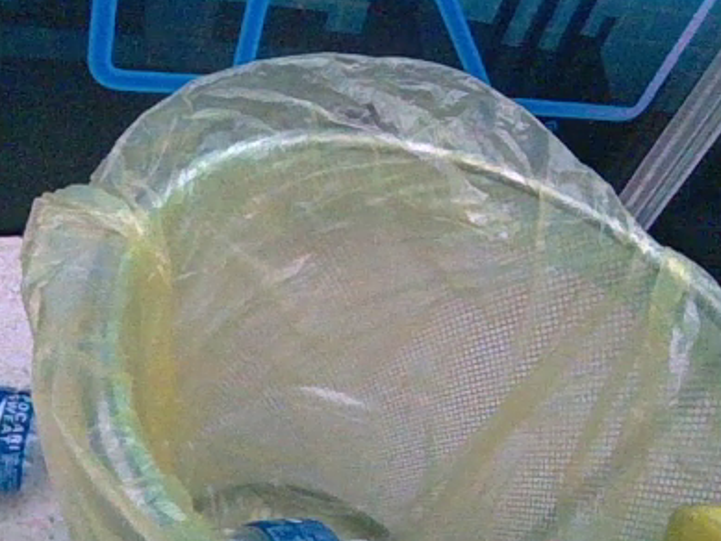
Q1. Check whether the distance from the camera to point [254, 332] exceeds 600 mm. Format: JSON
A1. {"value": false}

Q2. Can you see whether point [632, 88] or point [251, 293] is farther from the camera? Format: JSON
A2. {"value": "point [632, 88]"}

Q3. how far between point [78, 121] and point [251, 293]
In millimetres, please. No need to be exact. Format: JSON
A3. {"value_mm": 307}

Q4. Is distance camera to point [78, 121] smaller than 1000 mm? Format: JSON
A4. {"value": true}

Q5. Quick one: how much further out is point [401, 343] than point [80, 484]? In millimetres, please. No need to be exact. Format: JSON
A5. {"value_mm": 237}

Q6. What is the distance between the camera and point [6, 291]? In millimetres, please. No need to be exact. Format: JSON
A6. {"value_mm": 545}

